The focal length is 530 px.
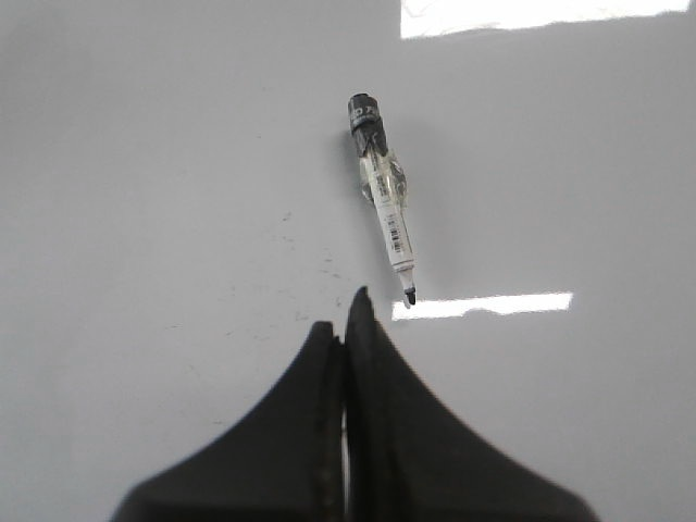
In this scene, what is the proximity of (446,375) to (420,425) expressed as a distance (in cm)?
26.5

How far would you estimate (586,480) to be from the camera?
1.042 feet

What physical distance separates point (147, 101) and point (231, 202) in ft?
0.311

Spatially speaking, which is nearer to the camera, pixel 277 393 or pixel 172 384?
pixel 277 393

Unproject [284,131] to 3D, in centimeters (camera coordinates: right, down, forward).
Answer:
(-4.4, -7.3, 36.7)

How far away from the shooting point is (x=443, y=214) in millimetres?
353

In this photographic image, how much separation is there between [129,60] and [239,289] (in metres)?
0.182

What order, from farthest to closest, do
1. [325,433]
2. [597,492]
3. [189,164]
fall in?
[189,164] → [597,492] → [325,433]

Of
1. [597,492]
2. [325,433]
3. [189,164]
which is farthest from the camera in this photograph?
[189,164]

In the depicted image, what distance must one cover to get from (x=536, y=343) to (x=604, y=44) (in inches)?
8.37

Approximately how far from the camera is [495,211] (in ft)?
1.156

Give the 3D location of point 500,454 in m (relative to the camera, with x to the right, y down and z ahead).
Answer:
(0.020, 0.029, 0.072)

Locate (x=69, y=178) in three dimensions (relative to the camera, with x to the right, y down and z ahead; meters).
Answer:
(-0.189, -0.039, 0.363)

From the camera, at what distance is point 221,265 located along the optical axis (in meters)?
0.350

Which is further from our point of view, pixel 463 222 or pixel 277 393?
pixel 463 222

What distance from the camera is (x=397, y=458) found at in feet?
0.224

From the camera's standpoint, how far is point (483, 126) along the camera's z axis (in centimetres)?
36.4

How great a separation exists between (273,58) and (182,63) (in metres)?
0.064

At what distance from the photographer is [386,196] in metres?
0.333

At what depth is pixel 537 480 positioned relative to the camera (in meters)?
0.064

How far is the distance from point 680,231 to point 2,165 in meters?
0.452

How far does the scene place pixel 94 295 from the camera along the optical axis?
347mm

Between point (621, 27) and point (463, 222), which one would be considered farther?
point (621, 27)
